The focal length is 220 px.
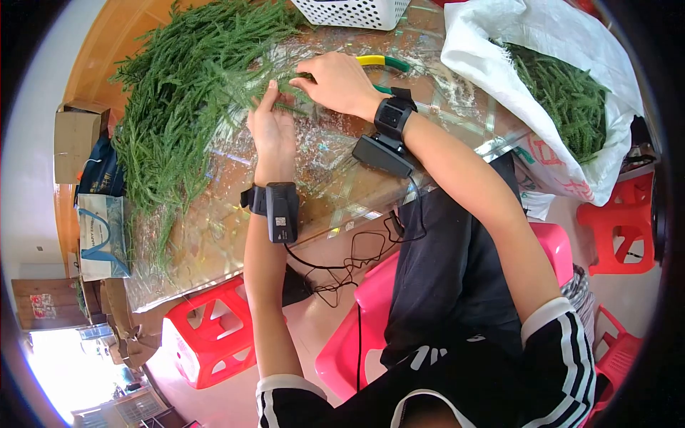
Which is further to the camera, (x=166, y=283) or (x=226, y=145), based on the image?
(x=166, y=283)

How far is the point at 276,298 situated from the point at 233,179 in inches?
8.48

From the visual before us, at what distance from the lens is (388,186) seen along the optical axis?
27.5 centimetres

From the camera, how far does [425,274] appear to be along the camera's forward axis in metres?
0.33

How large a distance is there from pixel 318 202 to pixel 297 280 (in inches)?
23.76

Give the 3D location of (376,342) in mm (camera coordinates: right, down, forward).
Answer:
(104, 322, 459)

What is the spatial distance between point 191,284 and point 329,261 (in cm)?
52.7

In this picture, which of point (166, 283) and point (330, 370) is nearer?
point (330, 370)

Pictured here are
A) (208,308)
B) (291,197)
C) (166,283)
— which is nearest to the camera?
(291,197)

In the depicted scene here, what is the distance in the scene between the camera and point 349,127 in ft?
0.95

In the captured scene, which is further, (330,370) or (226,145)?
(226,145)

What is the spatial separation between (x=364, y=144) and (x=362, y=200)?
0.242 feet

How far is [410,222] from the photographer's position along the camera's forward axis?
411 millimetres

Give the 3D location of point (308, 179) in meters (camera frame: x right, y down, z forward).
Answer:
(-0.035, -0.045, 0.304)

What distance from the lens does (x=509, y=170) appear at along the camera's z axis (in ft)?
0.89

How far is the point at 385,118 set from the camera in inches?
8.22

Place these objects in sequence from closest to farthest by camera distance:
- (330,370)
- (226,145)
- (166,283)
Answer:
(330,370), (226,145), (166,283)

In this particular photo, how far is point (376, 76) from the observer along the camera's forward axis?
0.28 metres

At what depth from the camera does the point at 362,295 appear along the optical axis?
0.49 meters

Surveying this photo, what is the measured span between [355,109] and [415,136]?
0.07 metres

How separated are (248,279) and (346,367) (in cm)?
24.1

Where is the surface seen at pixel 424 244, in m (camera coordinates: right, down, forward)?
(0.152, 0.057, 0.343)

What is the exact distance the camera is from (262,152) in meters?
0.25
